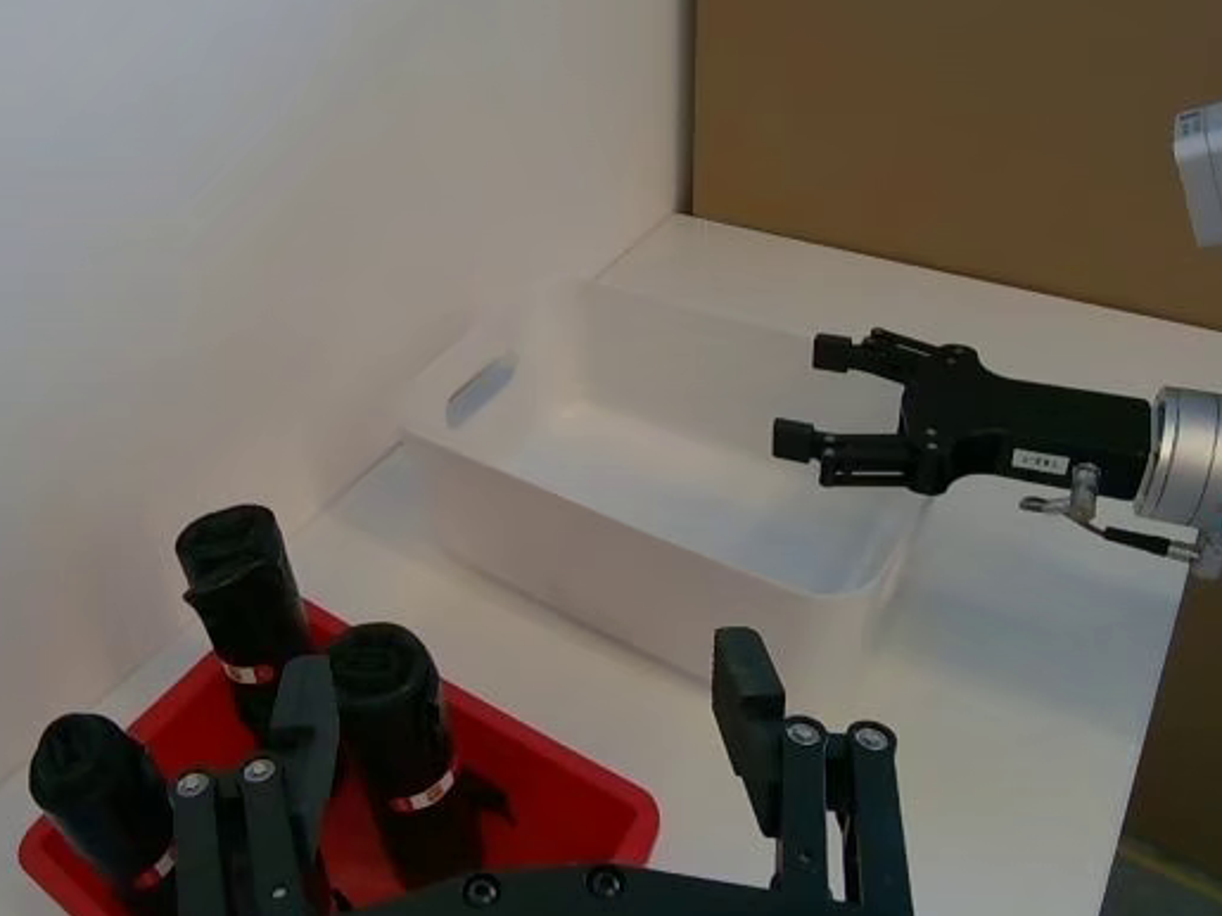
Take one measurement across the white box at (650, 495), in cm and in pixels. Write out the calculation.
Real span ≈ 21.7 cm
Edges: (601, 630), (716, 318)
Apparent span = √((716 - 601)² + (630 - 318)²) = 333 px
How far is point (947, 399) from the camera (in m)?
0.422
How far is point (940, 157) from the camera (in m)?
0.799
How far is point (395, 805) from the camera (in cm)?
38.4
